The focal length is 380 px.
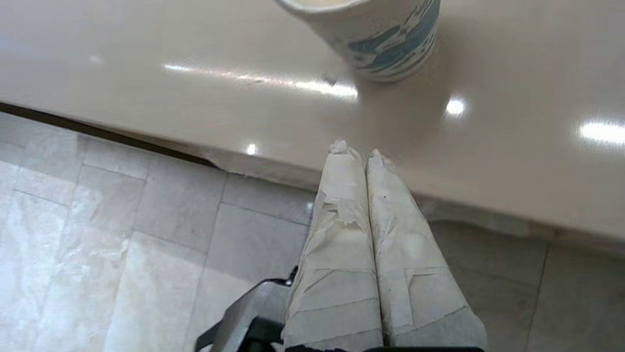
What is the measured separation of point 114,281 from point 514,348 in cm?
140.4

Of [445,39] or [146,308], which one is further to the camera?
[146,308]

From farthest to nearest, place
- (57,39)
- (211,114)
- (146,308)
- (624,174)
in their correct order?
(146,308)
(57,39)
(211,114)
(624,174)

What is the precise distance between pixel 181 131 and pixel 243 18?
8.6 centimetres

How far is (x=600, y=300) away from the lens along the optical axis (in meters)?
0.879

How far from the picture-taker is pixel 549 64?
18.1 cm

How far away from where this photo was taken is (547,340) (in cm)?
91.5

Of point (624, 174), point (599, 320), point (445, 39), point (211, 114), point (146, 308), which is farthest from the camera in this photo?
point (146, 308)

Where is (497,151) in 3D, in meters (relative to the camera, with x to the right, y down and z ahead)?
(0.092, -0.012, 0.184)

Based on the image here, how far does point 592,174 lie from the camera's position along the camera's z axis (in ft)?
0.547

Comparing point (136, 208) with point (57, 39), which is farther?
point (136, 208)

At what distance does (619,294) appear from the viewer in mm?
865

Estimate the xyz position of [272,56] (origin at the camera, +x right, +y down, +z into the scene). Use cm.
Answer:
(-2.5, -7.5, 24.1)

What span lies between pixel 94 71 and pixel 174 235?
116.4 cm

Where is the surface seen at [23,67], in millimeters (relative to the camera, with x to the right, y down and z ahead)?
(-243, -91, 330)

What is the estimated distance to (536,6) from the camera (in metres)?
0.188

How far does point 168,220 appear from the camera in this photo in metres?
1.394

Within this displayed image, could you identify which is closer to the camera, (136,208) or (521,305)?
(521,305)

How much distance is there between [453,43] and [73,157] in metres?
1.764

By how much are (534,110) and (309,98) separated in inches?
4.75

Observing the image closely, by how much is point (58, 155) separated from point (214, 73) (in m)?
1.710

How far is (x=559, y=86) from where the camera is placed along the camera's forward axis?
178 millimetres

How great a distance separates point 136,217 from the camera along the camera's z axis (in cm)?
145.0
